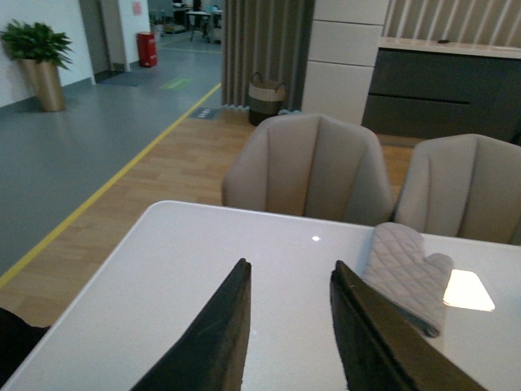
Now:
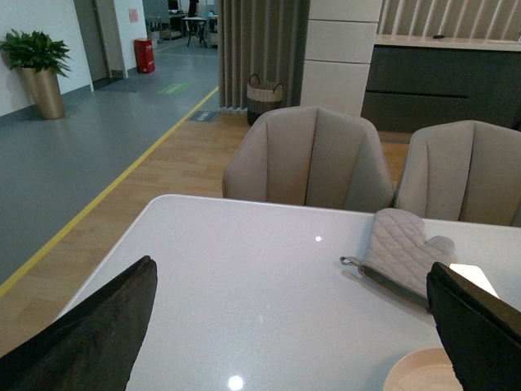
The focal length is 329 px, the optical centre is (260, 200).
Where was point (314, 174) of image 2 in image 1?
[314, 183]
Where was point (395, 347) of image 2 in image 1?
hidden
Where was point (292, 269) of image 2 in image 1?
[289, 285]
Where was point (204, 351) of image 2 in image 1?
hidden
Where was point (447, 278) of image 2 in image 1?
on the gripper
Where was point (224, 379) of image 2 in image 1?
out of view
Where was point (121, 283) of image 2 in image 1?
on the gripper
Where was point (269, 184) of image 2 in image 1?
[268, 191]
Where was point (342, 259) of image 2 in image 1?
hidden
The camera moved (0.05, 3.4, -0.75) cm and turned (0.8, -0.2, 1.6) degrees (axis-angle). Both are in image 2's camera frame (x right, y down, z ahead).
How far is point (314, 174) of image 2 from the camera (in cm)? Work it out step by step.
In image 1: (314, 183)
Lens distortion: small
Corrected for the turn = (314, 183) rotated by (-0.8, 0.2, -1.6) degrees = (315, 186)
Parallax in y = 186 - 174 = 12 px
Pixels from centre = 186 - 200 = -14 px
Depth = (focal length * move down - pixels from centre * move ahead) / parallax = (329 * 3.4 - (-14) * (-0.75)) / 12 = (1118.6 - 10.5) / 12 = 1108.1 / 12 = 92.3 cm
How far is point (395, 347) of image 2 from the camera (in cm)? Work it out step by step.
In image 1: hidden, so can't triangulate
Estimated depth ≈ 46.6 cm
